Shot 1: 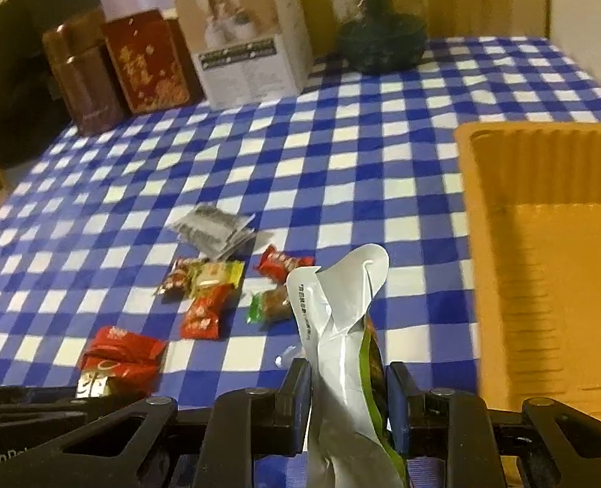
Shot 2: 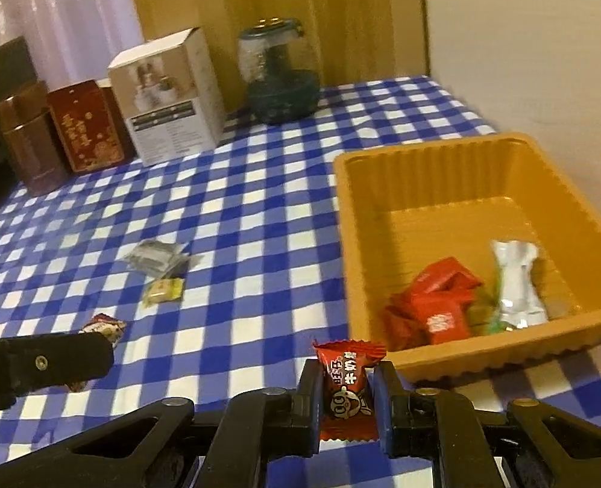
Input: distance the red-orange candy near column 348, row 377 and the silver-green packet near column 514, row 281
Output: About 25.1 centimetres.
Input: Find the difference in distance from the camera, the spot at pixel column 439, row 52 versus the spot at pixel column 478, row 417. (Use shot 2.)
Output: About 67.3 centimetres.
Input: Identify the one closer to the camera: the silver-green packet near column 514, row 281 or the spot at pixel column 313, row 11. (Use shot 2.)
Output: The silver-green packet near column 514, row 281.
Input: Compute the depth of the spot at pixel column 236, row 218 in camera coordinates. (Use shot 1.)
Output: About 39.1 centimetres.
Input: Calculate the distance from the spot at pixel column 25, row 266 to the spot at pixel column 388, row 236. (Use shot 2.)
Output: About 50.0 centimetres.
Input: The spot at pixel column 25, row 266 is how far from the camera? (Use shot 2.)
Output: About 56.2 centimetres.
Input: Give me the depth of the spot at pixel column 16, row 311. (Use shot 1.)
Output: About 40.2 centimetres.
